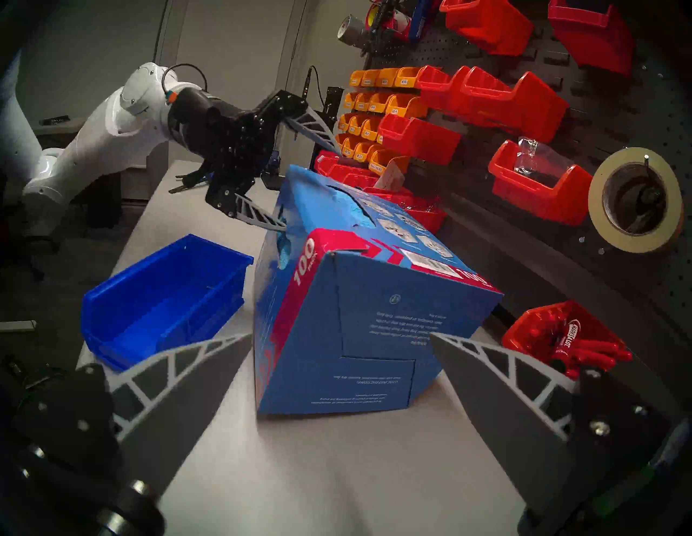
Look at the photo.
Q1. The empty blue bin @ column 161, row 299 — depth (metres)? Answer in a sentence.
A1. The distance between the lens and the empty blue bin @ column 161, row 299 is 0.337 meters.

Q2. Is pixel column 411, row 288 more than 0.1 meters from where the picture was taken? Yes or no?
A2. yes

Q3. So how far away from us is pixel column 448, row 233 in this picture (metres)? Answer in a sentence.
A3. Pixel column 448, row 233 lies at roughly 0.567 meters from the camera.

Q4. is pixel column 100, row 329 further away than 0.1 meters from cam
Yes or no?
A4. yes

